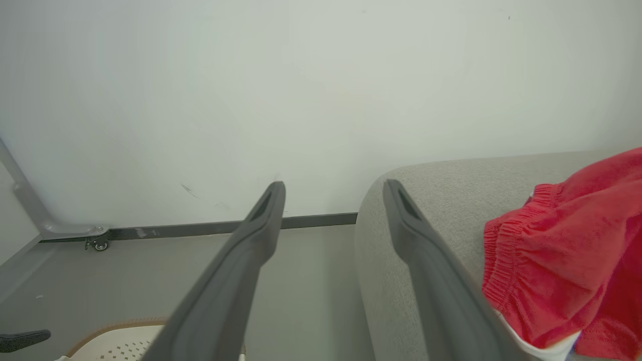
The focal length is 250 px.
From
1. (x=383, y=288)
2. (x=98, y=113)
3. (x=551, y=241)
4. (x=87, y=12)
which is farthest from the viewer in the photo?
(x=98, y=113)

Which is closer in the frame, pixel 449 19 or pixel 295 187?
pixel 449 19

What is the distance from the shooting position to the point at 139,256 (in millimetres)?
824

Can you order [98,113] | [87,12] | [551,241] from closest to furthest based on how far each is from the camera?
[551,241] → [87,12] → [98,113]

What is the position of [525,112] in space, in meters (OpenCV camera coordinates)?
(0.590, -0.255, 0.698)

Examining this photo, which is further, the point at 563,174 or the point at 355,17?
the point at 355,17

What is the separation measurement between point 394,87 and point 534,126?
45.5 cm

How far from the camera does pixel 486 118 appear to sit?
27.93 inches

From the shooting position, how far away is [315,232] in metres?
0.902

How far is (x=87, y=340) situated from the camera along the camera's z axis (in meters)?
0.421

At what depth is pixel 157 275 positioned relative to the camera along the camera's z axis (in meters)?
0.757

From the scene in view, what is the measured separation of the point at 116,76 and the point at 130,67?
0.050 meters

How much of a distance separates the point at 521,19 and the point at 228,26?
69.7 centimetres

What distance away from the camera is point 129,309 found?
2.155ft

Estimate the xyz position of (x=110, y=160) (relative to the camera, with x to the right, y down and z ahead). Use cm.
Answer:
(-64.1, -12.1, 73.3)

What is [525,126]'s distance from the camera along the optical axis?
723 millimetres

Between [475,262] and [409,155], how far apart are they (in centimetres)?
54.8

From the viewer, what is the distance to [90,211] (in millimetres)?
825

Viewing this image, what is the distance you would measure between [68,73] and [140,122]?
19.5cm

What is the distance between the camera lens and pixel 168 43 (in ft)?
1.904

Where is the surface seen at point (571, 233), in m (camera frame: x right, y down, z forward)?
(0.168, 0.023, 0.159)

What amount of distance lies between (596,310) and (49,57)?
1065 mm

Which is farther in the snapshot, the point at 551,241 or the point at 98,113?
the point at 98,113
